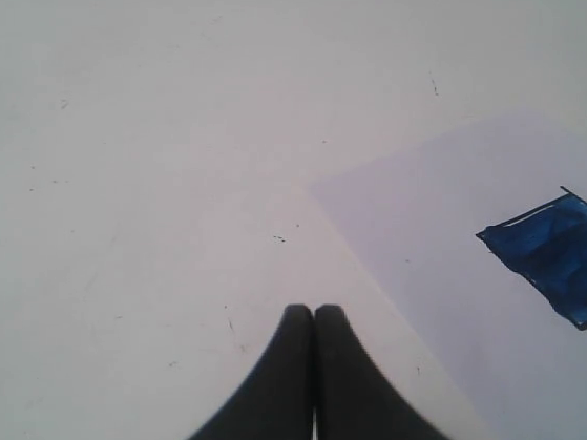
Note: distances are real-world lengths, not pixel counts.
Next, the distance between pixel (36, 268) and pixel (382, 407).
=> 0.288 m
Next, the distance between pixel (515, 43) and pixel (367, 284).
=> 0.347 m
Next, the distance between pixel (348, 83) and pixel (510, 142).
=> 0.153 m
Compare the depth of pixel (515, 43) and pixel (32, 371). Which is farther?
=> pixel (515, 43)
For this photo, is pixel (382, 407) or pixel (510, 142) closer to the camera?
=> pixel (382, 407)
